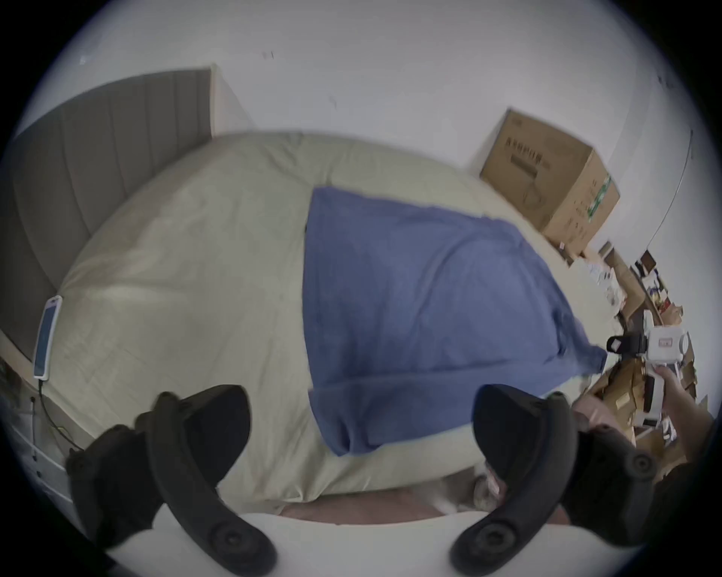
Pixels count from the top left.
Operator: Which of the two, point [190, 259] or point [243, 227], is further from the camera?
Robot: point [243, 227]
Operator: Which of the two, point [534, 277] or point [266, 423], is further from the camera?
Robot: point [534, 277]
Operator: Which of the two, point [282, 261] or point [256, 345], is further from the camera?
Robot: point [282, 261]
Operator: Give me the depth of point [407, 163].
Robot: 29.0 inches
Operator: Measure how far point [190, 259] and point [266, 423] are from each other.
Robot: 9.5 inches
